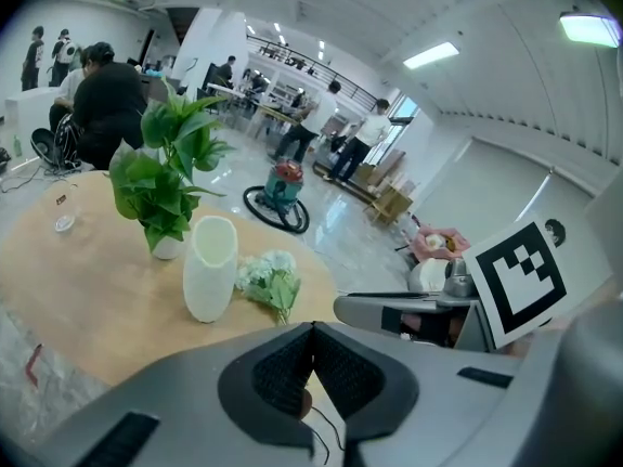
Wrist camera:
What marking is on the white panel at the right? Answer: It has a black and white square marker pattern, like a fiducial tag.
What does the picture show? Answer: A gripper is in front of a wooden table holding a green plant, a white vase and pale flowers, with people in a large bright room behind.
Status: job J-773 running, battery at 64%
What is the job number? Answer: J-773
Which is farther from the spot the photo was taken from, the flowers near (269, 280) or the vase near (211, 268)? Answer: the flowers
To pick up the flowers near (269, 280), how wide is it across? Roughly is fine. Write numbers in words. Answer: thirteen centimetres
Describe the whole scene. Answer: A wide-angle view shows a light wooden table with a leafy green plant, a white vase and a small bunch of pale flowers, with a grey and black gripper in the foreground. Behind it is a bright white workspace with a shiny floor, where several people stand or sit. A red and dark vacuum-like machine with a black hose and some cardboard boxes are on the floor.
